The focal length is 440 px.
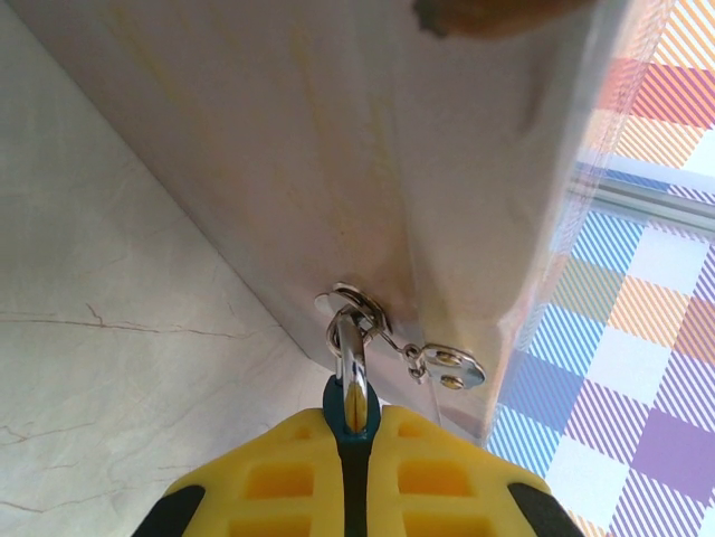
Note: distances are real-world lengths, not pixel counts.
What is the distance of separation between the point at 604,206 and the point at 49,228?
0.79 m

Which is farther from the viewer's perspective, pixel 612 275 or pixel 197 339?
pixel 612 275

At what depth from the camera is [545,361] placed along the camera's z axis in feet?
2.17

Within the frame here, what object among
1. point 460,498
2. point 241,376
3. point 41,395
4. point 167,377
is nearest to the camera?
point 460,498

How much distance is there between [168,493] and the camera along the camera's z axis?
0.06 metres

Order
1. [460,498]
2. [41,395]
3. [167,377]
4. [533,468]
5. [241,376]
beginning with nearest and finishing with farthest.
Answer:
[460,498] → [41,395] → [167,377] → [241,376] → [533,468]

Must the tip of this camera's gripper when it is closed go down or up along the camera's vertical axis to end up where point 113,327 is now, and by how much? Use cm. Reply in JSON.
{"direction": "up", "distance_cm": 2.1}

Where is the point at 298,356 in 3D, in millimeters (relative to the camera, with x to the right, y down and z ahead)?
(-23, 39, 197)

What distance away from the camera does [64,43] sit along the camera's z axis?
0.228 ft

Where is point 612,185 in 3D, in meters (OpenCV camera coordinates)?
(0.419, -0.136, 0.697)

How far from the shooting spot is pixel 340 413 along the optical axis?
0.277ft

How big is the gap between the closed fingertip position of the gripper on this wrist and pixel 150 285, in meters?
0.06

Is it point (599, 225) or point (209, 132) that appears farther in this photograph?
point (599, 225)

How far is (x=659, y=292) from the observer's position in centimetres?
65.2

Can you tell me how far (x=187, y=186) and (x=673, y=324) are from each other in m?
0.74

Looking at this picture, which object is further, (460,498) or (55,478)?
(55,478)

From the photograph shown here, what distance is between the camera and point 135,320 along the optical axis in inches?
4.42

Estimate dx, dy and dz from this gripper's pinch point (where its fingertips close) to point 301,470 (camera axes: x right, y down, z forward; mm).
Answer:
(-9, -3, -22)

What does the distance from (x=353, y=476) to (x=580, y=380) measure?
26.38 inches

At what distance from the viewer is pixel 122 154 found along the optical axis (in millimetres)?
93

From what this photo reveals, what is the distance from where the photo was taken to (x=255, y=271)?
4.94 inches

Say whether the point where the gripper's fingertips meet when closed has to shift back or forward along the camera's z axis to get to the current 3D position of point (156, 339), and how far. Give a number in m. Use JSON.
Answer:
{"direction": "forward", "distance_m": 0.028}

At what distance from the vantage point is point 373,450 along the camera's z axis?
0.238 feet

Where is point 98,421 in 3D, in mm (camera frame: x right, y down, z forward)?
(-66, 40, 114)

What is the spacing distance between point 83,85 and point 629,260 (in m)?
0.77

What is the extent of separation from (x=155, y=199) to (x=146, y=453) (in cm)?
8.1
